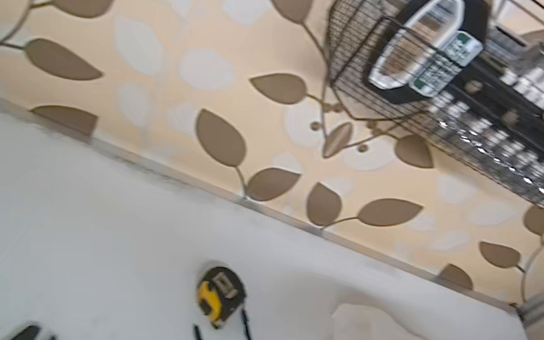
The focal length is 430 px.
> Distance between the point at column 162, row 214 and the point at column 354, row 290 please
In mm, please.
346 millimeters
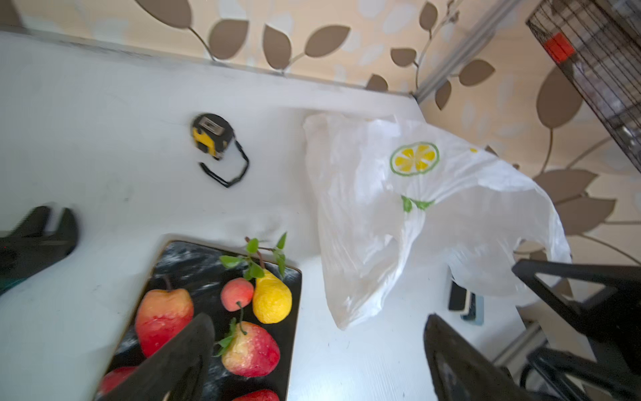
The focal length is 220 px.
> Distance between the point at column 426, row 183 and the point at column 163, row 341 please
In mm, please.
349 millimeters
